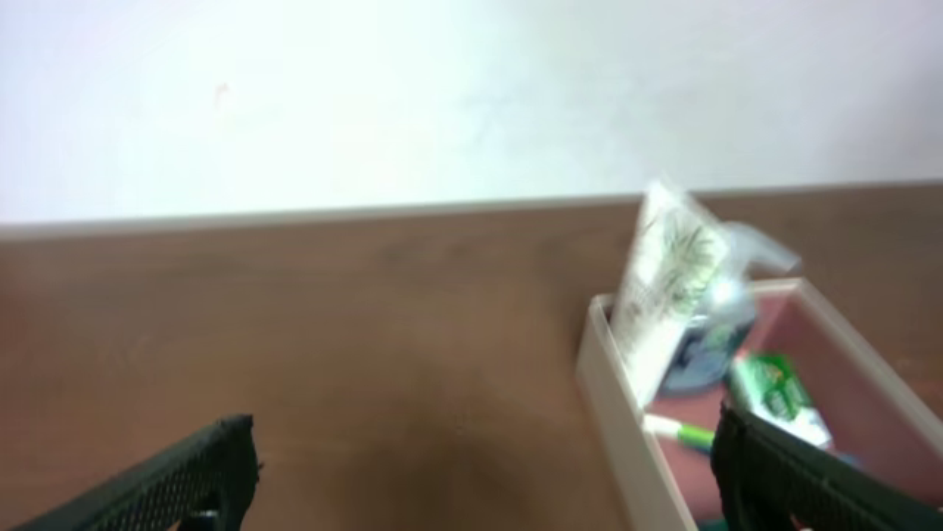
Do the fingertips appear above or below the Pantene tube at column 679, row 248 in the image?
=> Below.
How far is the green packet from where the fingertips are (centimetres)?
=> 39.2 cm.
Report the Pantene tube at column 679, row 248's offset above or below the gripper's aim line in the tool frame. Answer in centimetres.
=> Down: 4.6 cm.
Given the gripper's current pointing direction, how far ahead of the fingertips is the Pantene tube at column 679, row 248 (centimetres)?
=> 19.5 cm.
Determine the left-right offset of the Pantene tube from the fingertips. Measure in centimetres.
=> Right: 12.5 cm.
